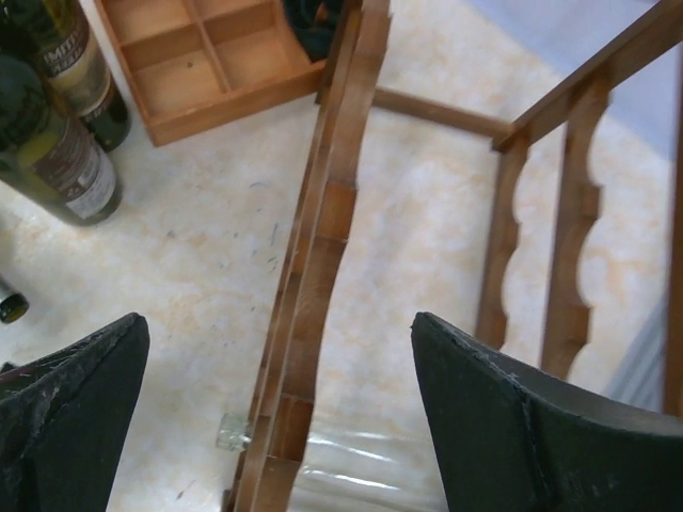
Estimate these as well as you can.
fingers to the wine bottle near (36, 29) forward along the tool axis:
22 centimeters
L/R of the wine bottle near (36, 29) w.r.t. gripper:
left
